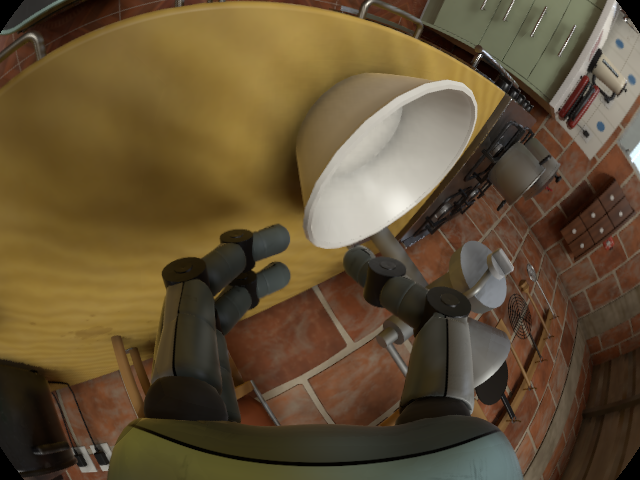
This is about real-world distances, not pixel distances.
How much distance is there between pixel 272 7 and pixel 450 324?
16.1cm

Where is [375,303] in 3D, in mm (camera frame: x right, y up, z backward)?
(26, -30, -103)

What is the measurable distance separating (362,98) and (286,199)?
0.137m

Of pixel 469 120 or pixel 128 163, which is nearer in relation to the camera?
pixel 128 163

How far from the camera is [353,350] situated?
22.07 inches

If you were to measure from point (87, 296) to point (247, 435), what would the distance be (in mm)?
261

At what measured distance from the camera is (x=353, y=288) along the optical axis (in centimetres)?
65.6

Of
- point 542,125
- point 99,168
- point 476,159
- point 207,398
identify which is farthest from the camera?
point 542,125

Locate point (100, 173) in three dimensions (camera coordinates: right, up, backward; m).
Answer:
(-0.131, 0.040, -0.088)

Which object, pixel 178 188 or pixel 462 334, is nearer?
pixel 462 334

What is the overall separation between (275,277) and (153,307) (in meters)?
0.245

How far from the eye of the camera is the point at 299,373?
19.63 inches

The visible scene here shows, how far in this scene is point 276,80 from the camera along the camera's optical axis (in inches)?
4.47

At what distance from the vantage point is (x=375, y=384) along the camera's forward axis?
516 millimetres

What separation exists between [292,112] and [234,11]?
0.082 m

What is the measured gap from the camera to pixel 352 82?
0.412 feet

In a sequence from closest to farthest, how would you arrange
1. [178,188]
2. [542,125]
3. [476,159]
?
[178,188], [476,159], [542,125]

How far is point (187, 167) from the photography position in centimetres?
13.0

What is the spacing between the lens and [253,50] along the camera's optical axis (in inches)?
3.52

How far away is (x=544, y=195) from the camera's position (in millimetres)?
1003

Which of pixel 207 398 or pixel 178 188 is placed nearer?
pixel 207 398

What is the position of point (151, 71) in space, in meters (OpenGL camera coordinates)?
(-0.081, 0.081, -0.068)

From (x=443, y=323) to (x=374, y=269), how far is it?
4.1cm
